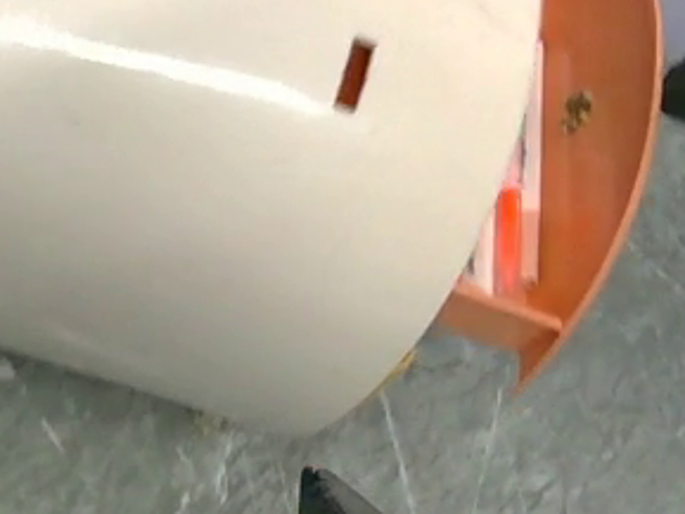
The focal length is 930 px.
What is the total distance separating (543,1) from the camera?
16.85 inches

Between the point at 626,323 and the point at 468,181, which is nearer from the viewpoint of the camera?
the point at 468,181

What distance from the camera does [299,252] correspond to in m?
0.301

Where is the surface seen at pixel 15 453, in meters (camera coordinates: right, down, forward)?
(-0.157, 0.094, 0.424)

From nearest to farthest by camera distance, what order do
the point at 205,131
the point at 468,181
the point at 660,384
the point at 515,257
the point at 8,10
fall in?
the point at 8,10 → the point at 205,131 → the point at 468,181 → the point at 515,257 → the point at 660,384

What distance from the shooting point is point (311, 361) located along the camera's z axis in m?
0.330

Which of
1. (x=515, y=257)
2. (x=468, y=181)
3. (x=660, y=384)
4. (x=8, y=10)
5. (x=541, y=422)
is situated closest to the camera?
(x=8, y=10)

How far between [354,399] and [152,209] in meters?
0.111

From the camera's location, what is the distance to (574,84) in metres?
0.395

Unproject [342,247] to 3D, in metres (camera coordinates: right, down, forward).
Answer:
(-0.001, -0.003, 0.302)

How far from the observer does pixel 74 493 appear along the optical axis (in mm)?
429

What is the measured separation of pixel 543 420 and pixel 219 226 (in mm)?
354

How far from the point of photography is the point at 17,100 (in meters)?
0.262

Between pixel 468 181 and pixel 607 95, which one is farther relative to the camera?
pixel 607 95

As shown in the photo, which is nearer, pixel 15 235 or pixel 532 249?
pixel 15 235

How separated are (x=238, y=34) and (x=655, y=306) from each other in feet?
1.568

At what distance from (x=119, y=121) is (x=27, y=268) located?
65mm

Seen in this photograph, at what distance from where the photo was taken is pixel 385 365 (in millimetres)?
331

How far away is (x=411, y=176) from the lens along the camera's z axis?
29.9cm

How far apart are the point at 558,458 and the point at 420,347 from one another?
10.8cm

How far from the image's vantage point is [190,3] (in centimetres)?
27.5

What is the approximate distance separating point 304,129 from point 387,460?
0.283 meters

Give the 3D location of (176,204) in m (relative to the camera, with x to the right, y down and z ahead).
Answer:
(-0.051, -0.016, 0.287)
